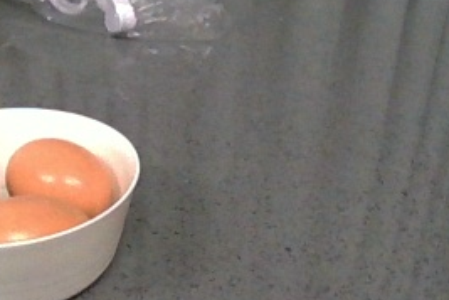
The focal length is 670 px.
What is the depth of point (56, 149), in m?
0.315
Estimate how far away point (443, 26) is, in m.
0.633
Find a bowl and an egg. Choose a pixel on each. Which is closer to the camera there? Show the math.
Bowl: pixel (24, 275), depth ≈ 25.8 cm
Egg: pixel (58, 169), depth ≈ 30.6 cm
Depths: 25.8 < 30.6
Closer: bowl
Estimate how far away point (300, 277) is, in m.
0.306
